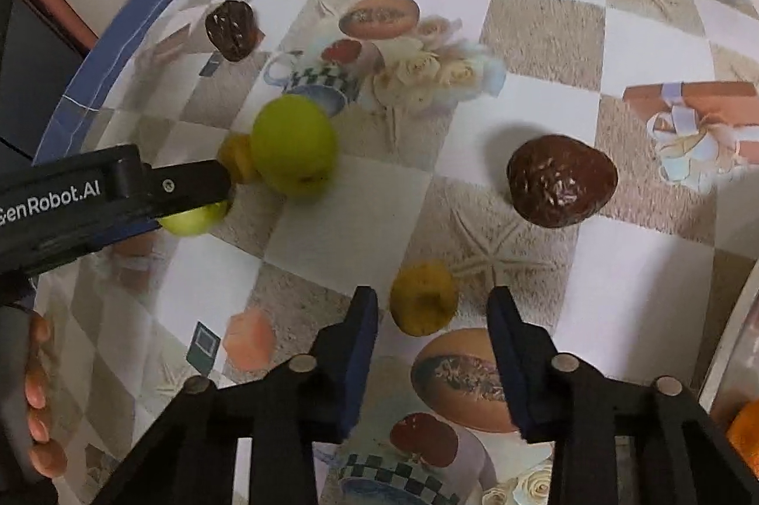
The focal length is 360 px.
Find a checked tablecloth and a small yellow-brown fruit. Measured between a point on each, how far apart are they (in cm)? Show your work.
Checked tablecloth: at (547, 37), depth ≈ 16.9 cm
Small yellow-brown fruit: at (423, 297), depth ≈ 11.9 cm
Offset across the image ≈ 13.7 cm
Depth offset = 16.9 − 11.9 = 5.0 cm
Straight-line distance = √(offset across the image² + depth offset²) = √(13.7² + 5.0²) = 14.6 cm
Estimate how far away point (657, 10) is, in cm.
16.1
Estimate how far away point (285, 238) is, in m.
0.161
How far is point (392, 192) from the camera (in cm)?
15.9
